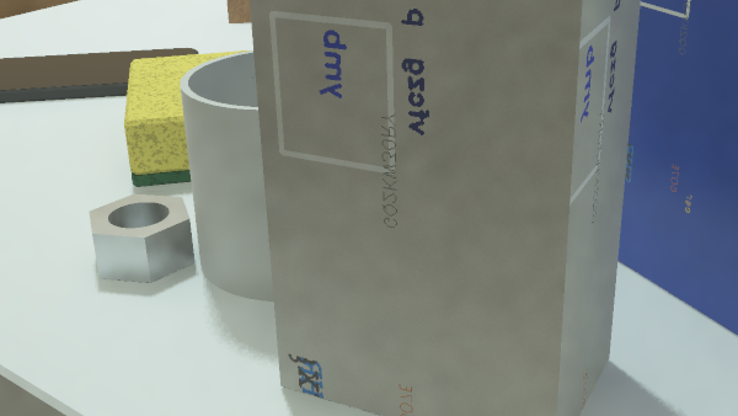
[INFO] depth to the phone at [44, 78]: 0.62 m
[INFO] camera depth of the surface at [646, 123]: 0.36 m
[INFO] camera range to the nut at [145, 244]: 0.38 m
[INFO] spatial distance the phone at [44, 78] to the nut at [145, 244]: 0.28 m
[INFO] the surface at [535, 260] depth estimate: 0.26 m
